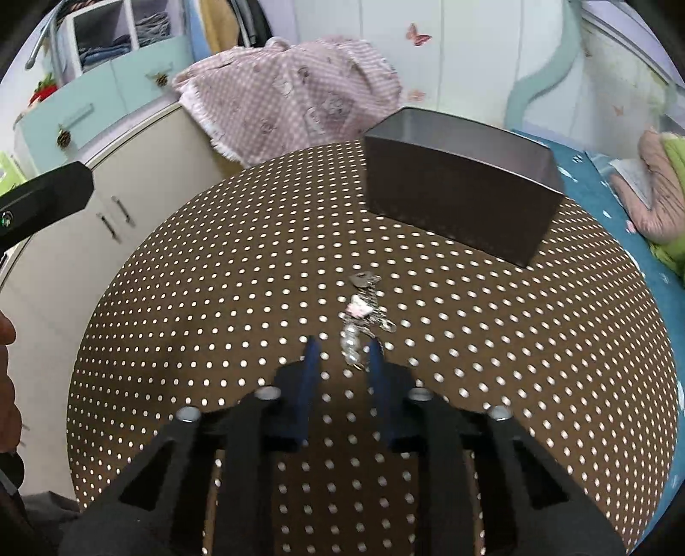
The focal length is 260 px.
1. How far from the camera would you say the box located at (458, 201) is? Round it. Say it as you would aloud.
Sixteen centimetres.
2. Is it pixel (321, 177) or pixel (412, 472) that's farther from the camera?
Pixel (321, 177).
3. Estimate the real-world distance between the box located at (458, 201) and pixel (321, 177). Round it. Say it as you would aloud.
Fifteen centimetres.
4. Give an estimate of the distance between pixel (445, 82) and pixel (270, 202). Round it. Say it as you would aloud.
One hundred thirty-three centimetres.
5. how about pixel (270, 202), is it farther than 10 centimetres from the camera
Yep.
